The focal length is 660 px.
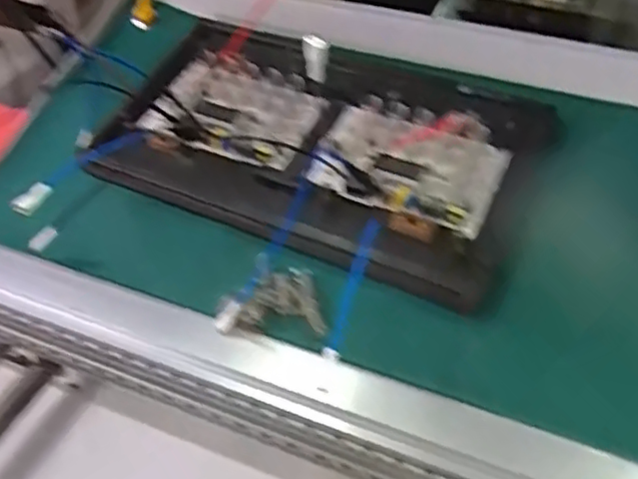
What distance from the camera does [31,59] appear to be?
97.1 centimetres

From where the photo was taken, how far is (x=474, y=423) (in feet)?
1.344

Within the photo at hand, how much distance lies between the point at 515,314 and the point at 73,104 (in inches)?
14.96

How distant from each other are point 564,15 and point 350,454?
0.744 metres

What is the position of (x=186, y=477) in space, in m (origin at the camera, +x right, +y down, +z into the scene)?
(-0.098, 0.176, 0.484)

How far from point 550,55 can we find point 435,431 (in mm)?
388

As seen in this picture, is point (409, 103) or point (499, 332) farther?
point (409, 103)

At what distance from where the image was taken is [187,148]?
0.544 metres

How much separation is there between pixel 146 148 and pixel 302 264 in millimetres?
165

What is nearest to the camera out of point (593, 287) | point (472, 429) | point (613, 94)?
point (472, 429)

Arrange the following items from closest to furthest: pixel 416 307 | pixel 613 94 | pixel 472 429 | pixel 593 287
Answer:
pixel 472 429
pixel 416 307
pixel 593 287
pixel 613 94

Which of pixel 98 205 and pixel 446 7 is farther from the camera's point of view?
pixel 446 7

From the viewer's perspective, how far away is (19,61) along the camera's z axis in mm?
963

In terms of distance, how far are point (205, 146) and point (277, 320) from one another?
176 millimetres

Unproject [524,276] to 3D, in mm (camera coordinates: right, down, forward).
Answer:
(152, 27, 486)

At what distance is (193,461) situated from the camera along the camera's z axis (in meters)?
0.490

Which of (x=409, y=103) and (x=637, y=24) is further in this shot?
(x=637, y=24)

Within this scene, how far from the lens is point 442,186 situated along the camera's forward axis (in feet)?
1.573

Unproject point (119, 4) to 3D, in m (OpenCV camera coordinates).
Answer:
(-0.203, -0.240, 0.669)

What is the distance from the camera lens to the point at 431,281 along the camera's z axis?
0.437 m

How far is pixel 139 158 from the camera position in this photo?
1.715ft

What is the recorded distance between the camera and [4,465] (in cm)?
49.5

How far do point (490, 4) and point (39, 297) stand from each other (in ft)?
2.445
